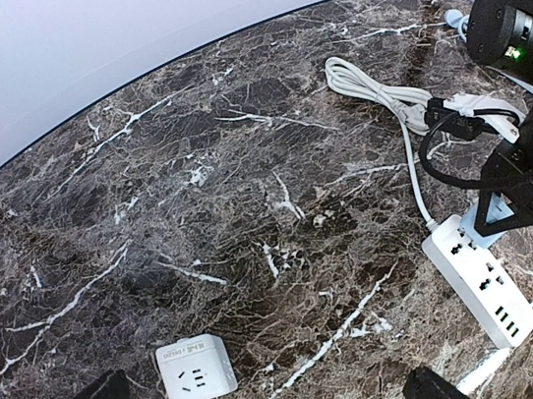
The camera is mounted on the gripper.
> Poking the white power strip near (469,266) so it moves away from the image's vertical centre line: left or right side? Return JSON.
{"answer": "left"}
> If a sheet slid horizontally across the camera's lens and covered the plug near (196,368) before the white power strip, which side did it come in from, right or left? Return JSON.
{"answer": "left"}
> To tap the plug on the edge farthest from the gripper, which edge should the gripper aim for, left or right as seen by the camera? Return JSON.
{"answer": "left"}
